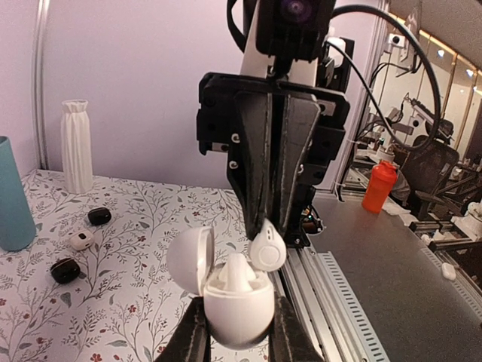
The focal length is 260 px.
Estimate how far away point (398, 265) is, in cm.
53.3
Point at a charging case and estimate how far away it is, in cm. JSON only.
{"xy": [239, 313], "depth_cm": 6.9}
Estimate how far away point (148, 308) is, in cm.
35.3
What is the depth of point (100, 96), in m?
0.66
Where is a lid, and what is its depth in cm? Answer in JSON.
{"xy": [188, 260], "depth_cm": 8.5}
